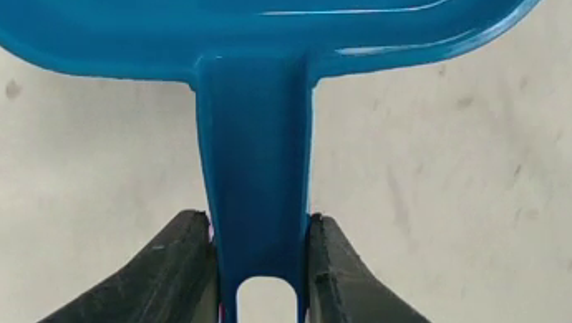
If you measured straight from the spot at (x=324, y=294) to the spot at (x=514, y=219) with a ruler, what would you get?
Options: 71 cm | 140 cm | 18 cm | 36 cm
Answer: 36 cm
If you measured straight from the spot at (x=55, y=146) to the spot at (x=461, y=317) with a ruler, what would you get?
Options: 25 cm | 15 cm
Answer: 25 cm
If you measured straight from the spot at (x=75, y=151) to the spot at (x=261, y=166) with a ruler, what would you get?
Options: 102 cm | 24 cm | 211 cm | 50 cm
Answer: 24 cm
